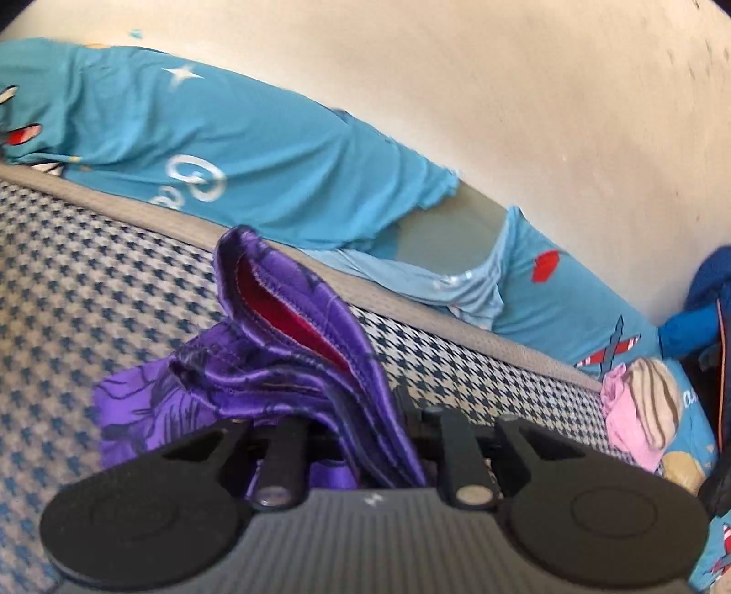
Query: I'd like the distance from the camera to the spot at pixel column 580, row 410.
Result: The spot at pixel column 580, row 410 sits about 20.2 inches away.
Query: How far is the spot at pixel column 293, row 38 from me, looking through this camera?
Result: 12.4 inches from the camera.
Query: Now find how far the spot at pixel column 625, row 108 is from the spot at pixel column 282, row 197.
Result: Estimated: 21.7 inches.
Query: What's the camera's distance to the spot at pixel column 354, row 266?
Result: I'd say 15.7 inches.
